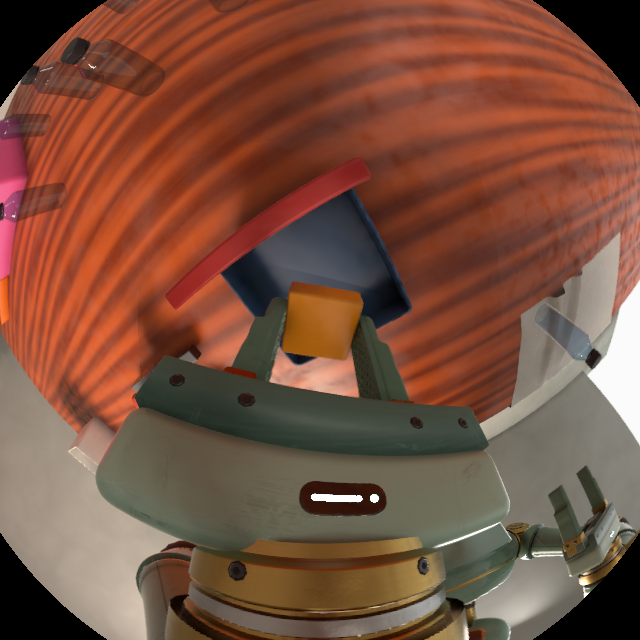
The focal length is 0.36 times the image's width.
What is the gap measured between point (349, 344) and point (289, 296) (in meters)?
0.050

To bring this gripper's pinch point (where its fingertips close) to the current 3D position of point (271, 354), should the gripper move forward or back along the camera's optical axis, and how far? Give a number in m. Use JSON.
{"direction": "back", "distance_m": 0.057}

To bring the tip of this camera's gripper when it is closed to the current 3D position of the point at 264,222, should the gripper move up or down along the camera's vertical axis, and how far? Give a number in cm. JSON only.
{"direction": "up", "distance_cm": 4.5}

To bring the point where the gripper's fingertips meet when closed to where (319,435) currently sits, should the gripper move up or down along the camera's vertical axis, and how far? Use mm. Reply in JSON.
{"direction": "down", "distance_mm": 29}

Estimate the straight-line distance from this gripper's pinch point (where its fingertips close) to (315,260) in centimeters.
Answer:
7.5

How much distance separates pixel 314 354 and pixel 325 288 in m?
0.044

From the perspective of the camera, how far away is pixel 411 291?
9.32 inches

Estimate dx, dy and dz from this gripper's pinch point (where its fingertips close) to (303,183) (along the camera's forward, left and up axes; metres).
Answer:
(0.033, 0.015, 0.124)

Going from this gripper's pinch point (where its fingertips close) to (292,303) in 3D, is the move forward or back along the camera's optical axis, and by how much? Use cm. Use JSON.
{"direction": "back", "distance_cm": 1.8}

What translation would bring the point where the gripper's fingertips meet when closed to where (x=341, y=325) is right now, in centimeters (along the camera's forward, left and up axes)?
(-1.1, -1.3, -0.4)

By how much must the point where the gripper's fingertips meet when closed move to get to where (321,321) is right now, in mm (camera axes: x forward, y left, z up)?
(-12, -1, -1)

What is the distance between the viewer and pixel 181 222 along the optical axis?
19.8 centimetres

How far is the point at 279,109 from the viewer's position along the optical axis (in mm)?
147

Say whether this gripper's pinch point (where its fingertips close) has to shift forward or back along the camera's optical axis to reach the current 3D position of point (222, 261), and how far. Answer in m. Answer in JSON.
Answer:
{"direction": "back", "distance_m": 0.046}

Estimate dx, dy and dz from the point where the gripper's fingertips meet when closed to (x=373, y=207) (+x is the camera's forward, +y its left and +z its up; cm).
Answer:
(4.3, -5.0, 10.5)

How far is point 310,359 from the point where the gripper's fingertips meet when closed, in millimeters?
86

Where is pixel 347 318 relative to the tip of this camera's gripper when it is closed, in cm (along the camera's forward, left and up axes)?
(-1.3, -1.6, 0.1)

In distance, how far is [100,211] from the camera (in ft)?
0.584

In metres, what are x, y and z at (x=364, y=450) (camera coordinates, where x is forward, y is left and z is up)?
(0.051, -0.011, -0.033)

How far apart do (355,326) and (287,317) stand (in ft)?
0.138
